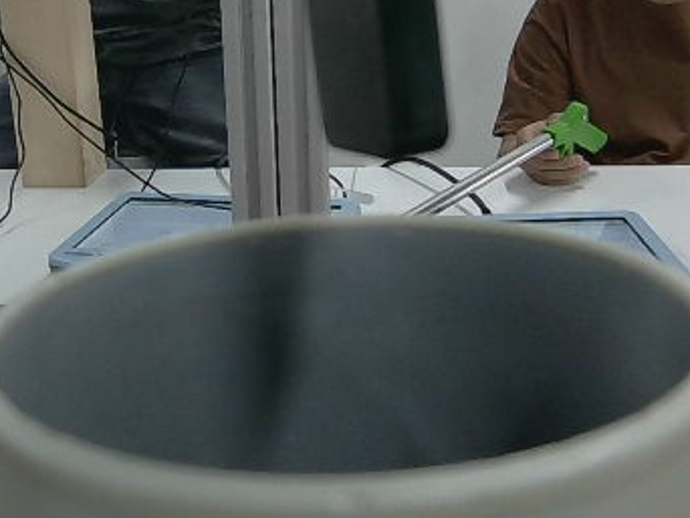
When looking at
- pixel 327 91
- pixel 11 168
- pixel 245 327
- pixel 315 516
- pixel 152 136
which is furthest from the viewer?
pixel 152 136

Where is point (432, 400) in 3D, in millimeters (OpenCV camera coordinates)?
(13, 21, 146)

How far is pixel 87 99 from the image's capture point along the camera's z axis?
1264 mm

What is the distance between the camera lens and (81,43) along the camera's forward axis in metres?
1.24

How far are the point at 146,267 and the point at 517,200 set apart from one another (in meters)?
1.07

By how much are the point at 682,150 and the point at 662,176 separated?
10.71 inches

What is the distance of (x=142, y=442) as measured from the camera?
0.422 ft

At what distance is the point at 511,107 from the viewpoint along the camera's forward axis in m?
1.55

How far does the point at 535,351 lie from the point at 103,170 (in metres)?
1.25

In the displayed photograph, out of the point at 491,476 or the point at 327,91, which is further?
the point at 327,91

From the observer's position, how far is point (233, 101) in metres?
0.57

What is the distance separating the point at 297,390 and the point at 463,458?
0.03 meters

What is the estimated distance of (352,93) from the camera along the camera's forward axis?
22.7cm

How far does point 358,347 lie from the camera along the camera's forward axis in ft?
0.48

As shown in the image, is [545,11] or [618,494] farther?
[545,11]

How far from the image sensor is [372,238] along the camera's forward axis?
0.466ft

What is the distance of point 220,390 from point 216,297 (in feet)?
0.04

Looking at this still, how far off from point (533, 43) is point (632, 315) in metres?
1.48

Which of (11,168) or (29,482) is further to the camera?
(11,168)

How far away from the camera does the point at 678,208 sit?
3.723 feet

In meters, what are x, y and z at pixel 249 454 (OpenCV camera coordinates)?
(-0.014, 0.029, 0.141)

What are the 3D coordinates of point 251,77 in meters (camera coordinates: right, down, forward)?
(-0.057, -0.111, 0.562)

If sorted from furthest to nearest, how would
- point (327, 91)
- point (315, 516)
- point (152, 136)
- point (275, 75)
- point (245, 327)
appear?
point (152, 136) > point (275, 75) > point (327, 91) > point (245, 327) > point (315, 516)
